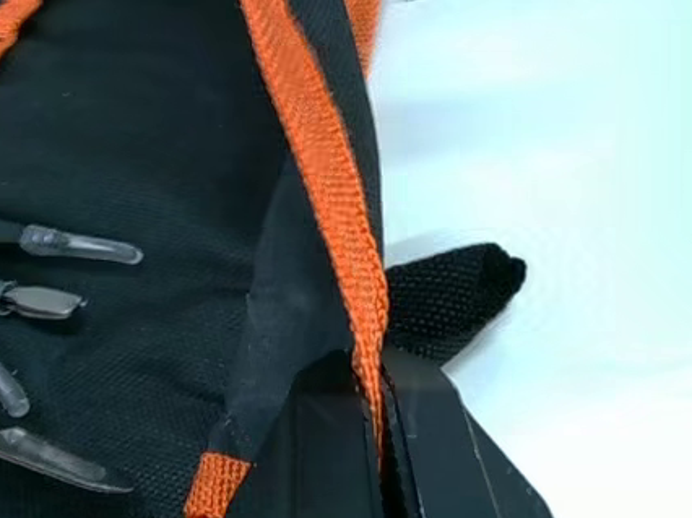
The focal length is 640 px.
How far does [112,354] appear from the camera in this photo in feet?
0.370

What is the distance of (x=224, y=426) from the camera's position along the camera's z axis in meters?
0.102

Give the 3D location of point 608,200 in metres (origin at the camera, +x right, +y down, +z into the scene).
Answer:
(0.049, -0.011, 0.125)

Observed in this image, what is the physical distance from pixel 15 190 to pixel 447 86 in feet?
0.318

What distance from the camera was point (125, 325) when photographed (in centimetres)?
11.7

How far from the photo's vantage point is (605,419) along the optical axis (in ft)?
0.338

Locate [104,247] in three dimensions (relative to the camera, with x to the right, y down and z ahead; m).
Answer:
(-0.048, -0.002, 0.126)

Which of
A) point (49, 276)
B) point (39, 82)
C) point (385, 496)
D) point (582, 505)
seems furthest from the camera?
point (39, 82)

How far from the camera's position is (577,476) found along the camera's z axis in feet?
0.323

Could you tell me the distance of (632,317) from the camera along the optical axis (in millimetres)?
112

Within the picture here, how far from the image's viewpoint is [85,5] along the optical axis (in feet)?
0.570

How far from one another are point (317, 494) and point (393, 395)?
1.8 centimetres

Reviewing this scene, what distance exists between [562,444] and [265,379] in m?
0.048

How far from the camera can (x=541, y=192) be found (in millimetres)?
127

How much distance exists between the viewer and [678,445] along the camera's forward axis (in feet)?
0.328

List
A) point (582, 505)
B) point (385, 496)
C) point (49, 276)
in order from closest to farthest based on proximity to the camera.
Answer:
point (385, 496) < point (582, 505) < point (49, 276)

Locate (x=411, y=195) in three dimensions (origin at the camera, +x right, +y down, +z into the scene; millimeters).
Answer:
(13, -12, 129)

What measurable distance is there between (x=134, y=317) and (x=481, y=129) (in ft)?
0.262

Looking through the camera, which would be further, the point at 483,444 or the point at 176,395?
the point at 176,395

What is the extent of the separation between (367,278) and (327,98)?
0.033 m

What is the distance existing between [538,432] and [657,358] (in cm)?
2.4

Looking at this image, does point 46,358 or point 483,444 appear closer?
point 483,444

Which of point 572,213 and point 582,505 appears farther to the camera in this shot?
point 572,213
